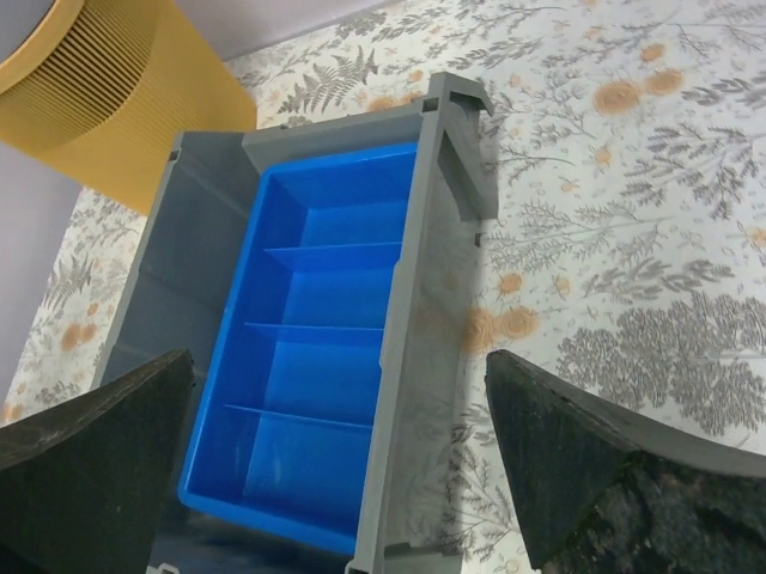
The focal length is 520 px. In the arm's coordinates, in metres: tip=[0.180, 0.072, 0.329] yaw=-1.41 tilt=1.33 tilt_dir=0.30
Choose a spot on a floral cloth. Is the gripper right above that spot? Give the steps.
Floral cloth: pixel (662, 289)
Where the gripper would land: (542, 462)
Offset right in the image ~ 0.111 m
Offset up in the image ~ 0.127 m
Image right, in the arm's axes = (cos(yaw), sin(yaw)) = (cos(-1.41), sin(-1.41)) = (0.160, -0.987)
Image up, in the arm's axes = (-sin(yaw), cos(yaw)) = (0.987, 0.160)
Move = offset right * image right + offset up * image up = 0.111 * (0.160, -0.987) + 0.127 * (0.987, 0.160) = (0.143, -0.089) m
New position = tip + move = (0.180, 0.072) + (0.143, -0.089) = (0.323, -0.017) m
Length of the move = sqrt(0.143**2 + (-0.089)**2) = 0.168 m
Lined up (within 0.02 m)? 0.168 >= 0.02, so no
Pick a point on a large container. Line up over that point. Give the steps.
Large container: pixel (394, 335)
Where the gripper would land: (542, 462)
Offset right in the image ~ -0.051 m
Offset up in the image ~ 0.065 m
Image right, in the arm's axes = (cos(yaw), sin(yaw)) = (cos(-1.41), sin(-1.41)) = (0.160, -0.987)
Image up, in the arm's axes = (-sin(yaw), cos(yaw)) = (0.987, 0.160)
Move = offset right * image right + offset up * image up = -0.051 * (0.160, -0.987) + 0.065 * (0.987, 0.160) = (0.056, 0.061) m
New position = tip + move = (0.180, 0.072) + (0.056, 0.061) = (0.236, 0.133) m
Length of the move = sqrt(0.056**2 + 0.061**2) = 0.083 m
Lined up to begin with (within 0.02 m)? 0.083 >= 0.02, so no
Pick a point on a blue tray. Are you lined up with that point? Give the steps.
Blue tray: pixel (281, 433)
Where the gripper would land: (542, 462)
Offset right in the image ~ -0.249 m
Offset up in the image ~ 0.040 m
Image right, in the arm's axes = (cos(yaw), sin(yaw)) = (cos(-1.41), sin(-1.41)) = (0.160, -0.987)
Image up, in the arm's axes = (-sin(yaw), cos(yaw)) = (0.987, 0.160)
Move = offset right * image right + offset up * image up = -0.249 * (0.160, -0.987) + 0.040 * (0.987, 0.160) = (0.000, 0.252) m
New position = tip + move = (0.180, 0.072) + (0.000, 0.252) = (0.180, 0.324) m
Length of the move = sqrt(0.000**2 + 0.252**2) = 0.252 m
Lined up (within 0.02 m)? 0.252 >= 0.02, so no
